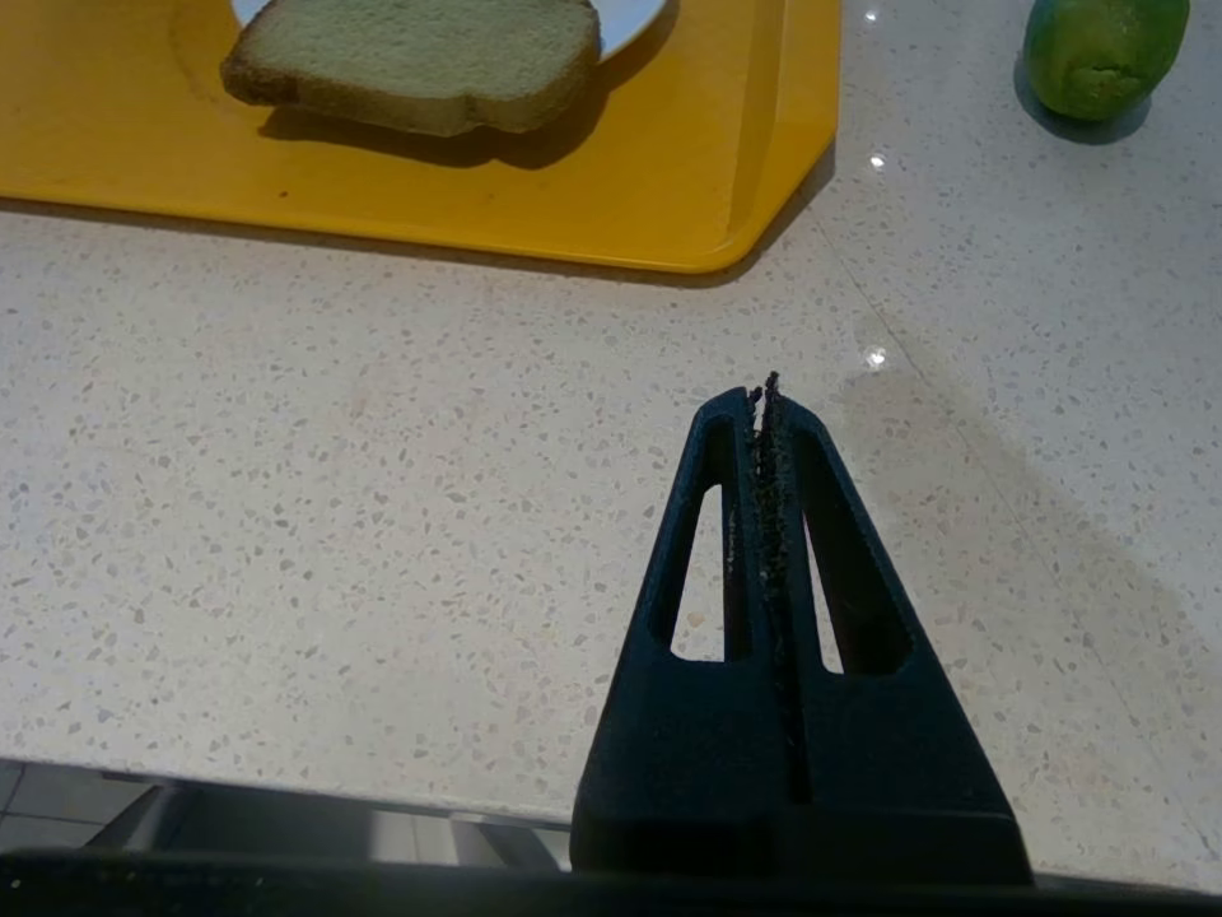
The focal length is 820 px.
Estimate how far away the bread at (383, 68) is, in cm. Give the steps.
True span ≈ 14.6 cm
Edges: (222, 68), (593, 68)
Span in the image = 593 - 222 = 371 px
Distance = focal length · true span / span in the image = 820 · 14.6 / 371 = 32.3 cm
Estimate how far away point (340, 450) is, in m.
0.278
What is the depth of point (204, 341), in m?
0.296
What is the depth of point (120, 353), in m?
0.292
